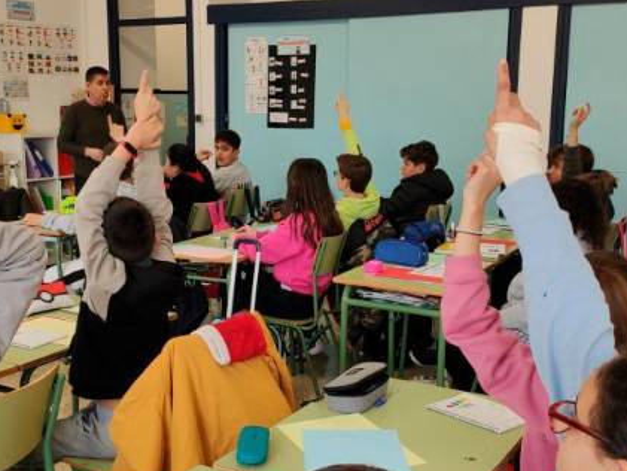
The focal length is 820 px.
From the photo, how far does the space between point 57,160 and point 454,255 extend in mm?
6346

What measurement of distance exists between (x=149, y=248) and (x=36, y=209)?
14.3 ft

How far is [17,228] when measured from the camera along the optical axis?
2.15 m

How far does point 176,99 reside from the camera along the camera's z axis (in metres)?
8.40

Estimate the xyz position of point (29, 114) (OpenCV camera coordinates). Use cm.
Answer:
(-263, -112, 749)

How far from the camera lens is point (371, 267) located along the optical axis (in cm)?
400

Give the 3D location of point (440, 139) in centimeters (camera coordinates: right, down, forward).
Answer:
(100, -76, 652)

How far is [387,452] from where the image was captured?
1879 mm

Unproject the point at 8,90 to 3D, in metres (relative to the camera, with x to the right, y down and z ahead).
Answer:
(-2.74, -1.30, 7.27)

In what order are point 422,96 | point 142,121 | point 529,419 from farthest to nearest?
1. point 422,96
2. point 142,121
3. point 529,419

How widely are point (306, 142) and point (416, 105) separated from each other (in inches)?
43.0

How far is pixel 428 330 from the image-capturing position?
4.76 metres

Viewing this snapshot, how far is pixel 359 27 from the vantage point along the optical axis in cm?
672

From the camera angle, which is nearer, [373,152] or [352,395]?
[352,395]

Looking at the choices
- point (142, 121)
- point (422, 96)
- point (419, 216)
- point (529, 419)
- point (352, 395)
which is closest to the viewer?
point (529, 419)

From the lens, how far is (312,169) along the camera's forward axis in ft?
14.0

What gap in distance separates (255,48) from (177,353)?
5.63 m

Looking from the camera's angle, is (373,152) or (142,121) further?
(373,152)

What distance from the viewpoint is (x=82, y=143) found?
6.40 meters

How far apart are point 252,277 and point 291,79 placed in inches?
124

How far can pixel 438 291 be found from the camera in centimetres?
362

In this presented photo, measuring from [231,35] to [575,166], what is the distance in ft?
12.3

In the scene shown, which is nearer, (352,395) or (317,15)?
(352,395)
